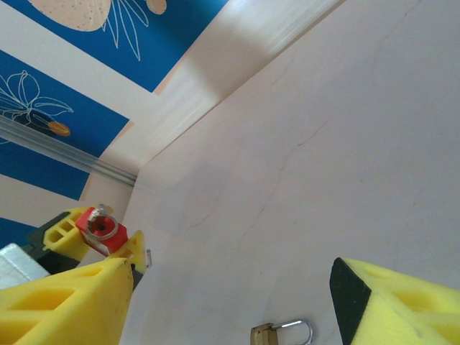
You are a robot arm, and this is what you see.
Query: In a straight line, is the red padlock at (x=103, y=233) within 9.1 centimetres of where the gripper's fingertips are?
Result: no
Query: in the picture, is the red padlock at (x=103, y=233) down or up relative to the brass padlock at (x=264, y=334)?
Result: up
Query: The brass padlock at (x=264, y=334) is where the red padlock at (x=103, y=233) has to end up. Which way does it move, left or right?
Result: right
